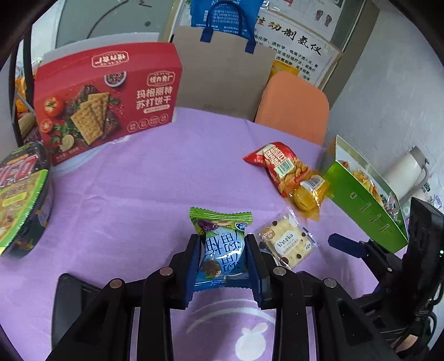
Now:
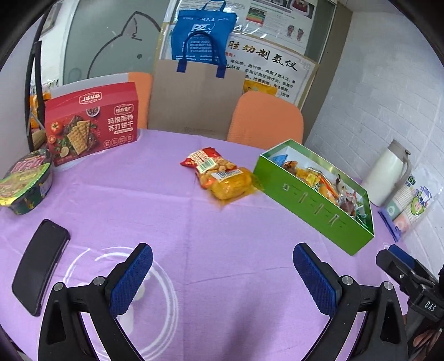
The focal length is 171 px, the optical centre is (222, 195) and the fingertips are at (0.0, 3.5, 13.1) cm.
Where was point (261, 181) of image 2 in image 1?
[333, 188]
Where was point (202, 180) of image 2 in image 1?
[281, 186]
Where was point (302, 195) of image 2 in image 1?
[364, 205]
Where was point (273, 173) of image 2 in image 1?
[344, 180]
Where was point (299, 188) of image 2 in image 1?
[364, 198]
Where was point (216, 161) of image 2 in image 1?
[294, 163]
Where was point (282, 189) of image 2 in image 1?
[349, 197]
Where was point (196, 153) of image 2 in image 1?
[270, 150]
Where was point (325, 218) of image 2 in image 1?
[377, 226]
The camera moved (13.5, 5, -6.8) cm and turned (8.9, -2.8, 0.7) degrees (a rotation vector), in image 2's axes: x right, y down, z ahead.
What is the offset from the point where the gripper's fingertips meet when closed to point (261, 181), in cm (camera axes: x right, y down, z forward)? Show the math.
In image 1: (333, 188)
Lens distortion: too large to triangulate
Estimated depth ≈ 33.0 cm
Right of the camera ≈ 7.7 cm
Down from the camera ≈ -2.6 cm
From the fingertips = (right, down, depth) - fingertips = (7.7, -2.6, 33.0) - (0.0, 3.5, 13.1) = (7.7, -6.1, 19.9) cm
Would closing now pinch that exact spot? no
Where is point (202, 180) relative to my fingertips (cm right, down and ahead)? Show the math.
In image 1: (281, 186)
Lens distortion: small
Corrected for the turn = (281, 186) rotated by (-8.9, 2.8, -0.7) degrees = (291, 212)
Disparity in x = 291 - 202 = 89 px
Pixels from centre = 291 - 222 = 69 px
Depth = (focal length · move right - pixels from centre · move ahead) / disparity = (171 · 13.5 - 69 · (-6.8)) / 89 = (2308.5 - (-469.2)) / 89 = 2777.7 / 89 = 31.2 cm
Right of the camera ≈ -3.8 cm
Down from the camera ≈ -2.7 cm
From the fingertips = (right, down, depth) - fingertips = (-3.8, -2.7, 31.2) - (0.0, 3.5, 13.1) = (-3.8, -6.2, 18.1) cm
Would closing now pinch that exact spot? no
